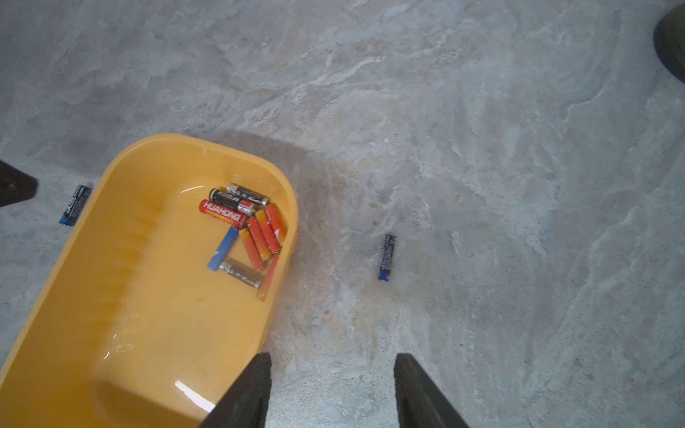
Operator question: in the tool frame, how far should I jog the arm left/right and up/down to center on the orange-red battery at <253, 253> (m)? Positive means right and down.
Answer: -0.079, 0.040
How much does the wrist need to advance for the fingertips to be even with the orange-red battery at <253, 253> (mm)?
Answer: 137
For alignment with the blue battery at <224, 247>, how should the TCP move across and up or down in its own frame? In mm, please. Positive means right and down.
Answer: -109, 37
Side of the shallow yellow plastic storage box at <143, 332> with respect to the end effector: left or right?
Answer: left
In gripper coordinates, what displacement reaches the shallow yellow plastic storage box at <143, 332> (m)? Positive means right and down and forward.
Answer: -0.184, 0.101, 0.101
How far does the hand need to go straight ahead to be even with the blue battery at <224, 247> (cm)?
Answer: 14.2
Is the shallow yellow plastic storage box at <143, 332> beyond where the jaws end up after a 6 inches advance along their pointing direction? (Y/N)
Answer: N
